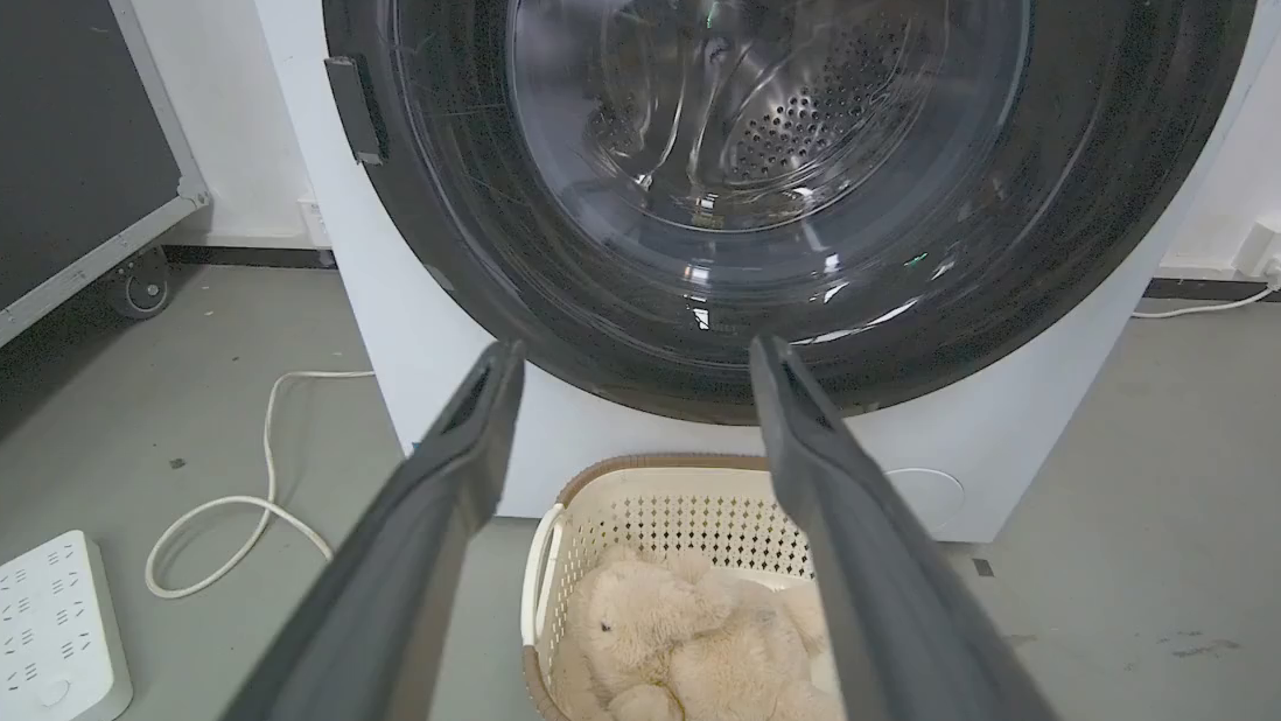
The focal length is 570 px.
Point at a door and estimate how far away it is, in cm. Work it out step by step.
Location: (1125, 149)
Endpoints: (366, 170), (1189, 170)
Size in the image = 1189 - 366 = 823 px
Real size: about 47.3 cm
Depth = focal length * real size / size in the image = 570 * 47.3 / 823 = 32.8 cm
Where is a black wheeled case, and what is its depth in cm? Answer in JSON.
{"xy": [26, 137], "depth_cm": 73.0}
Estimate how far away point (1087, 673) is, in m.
0.509
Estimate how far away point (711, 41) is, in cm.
36.3
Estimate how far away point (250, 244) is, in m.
1.093
